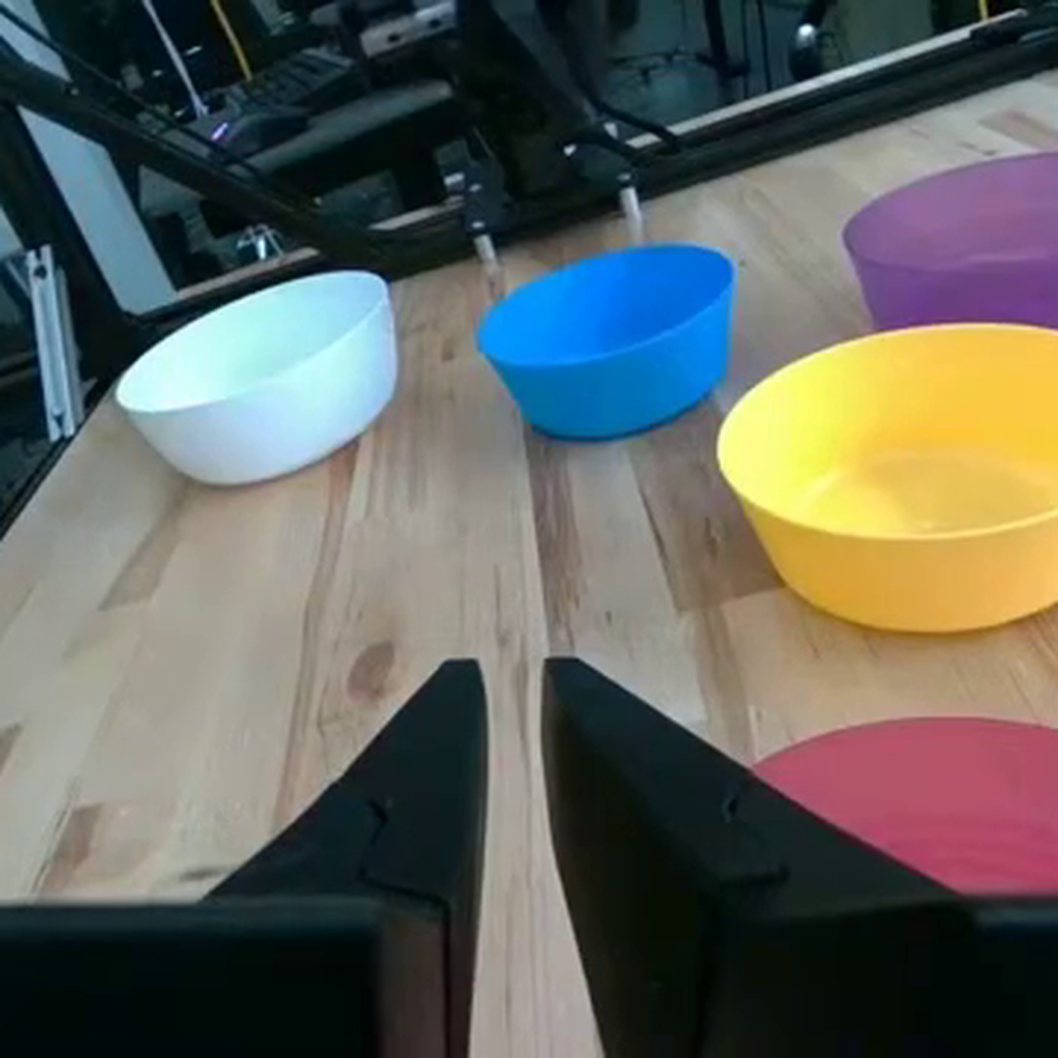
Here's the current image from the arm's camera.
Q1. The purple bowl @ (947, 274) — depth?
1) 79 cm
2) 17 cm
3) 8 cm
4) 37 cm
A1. 4

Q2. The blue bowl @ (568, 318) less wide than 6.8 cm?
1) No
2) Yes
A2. 1

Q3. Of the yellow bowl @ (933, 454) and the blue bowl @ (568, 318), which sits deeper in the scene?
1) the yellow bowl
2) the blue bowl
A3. 2

